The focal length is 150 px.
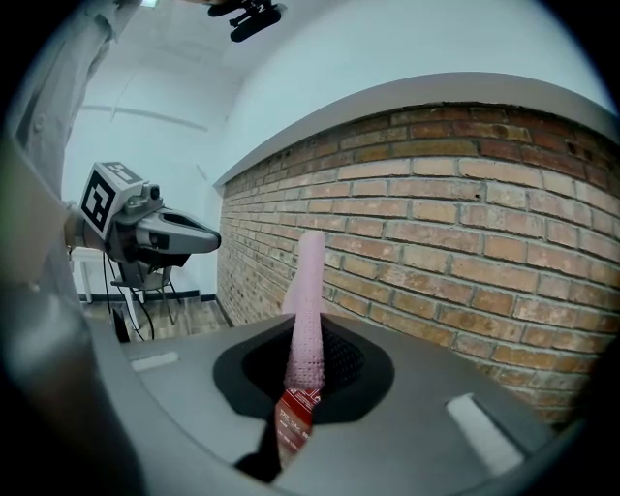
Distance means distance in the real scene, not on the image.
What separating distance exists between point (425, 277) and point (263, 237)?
76.7 centimetres

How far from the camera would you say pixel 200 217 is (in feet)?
4.86

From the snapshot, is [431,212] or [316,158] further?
[316,158]

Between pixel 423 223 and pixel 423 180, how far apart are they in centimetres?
11.1

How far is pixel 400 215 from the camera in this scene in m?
0.34

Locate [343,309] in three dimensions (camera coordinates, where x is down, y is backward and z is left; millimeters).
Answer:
(219, -449, -112)

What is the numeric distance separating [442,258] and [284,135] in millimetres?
687

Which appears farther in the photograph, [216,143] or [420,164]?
[216,143]

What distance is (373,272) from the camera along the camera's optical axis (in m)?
0.39

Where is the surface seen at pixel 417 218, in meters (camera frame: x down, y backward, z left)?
(-0.062, -0.316, -0.270)

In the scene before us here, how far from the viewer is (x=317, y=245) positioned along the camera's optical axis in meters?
0.13

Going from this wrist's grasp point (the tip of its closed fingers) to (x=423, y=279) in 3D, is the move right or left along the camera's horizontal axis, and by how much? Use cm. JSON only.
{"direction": "right", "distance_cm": 28.6}

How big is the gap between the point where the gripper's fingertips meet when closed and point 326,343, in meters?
0.04

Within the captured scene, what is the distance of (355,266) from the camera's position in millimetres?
431

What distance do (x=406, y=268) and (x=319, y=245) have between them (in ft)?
1.04

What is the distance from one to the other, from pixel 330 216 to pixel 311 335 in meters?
0.45

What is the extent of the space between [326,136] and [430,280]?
24.26 inches

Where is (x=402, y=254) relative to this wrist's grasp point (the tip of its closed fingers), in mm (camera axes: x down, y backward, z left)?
(-24, -232, -247)

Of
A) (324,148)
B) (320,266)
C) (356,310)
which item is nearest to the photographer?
(320,266)

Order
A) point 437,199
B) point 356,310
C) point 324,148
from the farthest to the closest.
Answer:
point 324,148
point 356,310
point 437,199

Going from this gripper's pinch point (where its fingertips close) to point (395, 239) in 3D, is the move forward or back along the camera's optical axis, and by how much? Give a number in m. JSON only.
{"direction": "forward", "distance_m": 0.247}

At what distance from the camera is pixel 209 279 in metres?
1.61

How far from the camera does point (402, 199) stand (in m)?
0.34

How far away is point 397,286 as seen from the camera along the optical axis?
0.34 m

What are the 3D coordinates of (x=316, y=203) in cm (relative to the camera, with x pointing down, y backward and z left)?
(-15.0, -54.7, -2.6)

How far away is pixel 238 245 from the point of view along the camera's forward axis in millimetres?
1090
